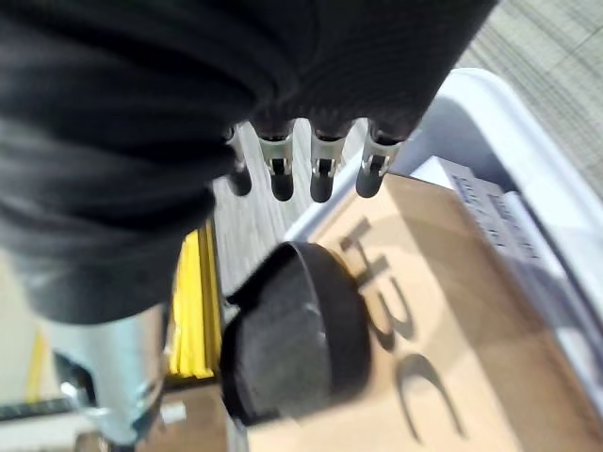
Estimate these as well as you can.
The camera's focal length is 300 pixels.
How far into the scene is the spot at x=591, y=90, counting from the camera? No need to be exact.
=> 50cm.
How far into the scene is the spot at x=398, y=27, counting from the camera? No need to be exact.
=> 6cm.
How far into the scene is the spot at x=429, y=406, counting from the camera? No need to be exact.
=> 18cm.
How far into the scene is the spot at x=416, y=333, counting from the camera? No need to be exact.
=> 19cm.
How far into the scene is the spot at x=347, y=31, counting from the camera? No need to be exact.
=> 6cm.
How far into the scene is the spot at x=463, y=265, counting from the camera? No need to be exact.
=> 18cm.
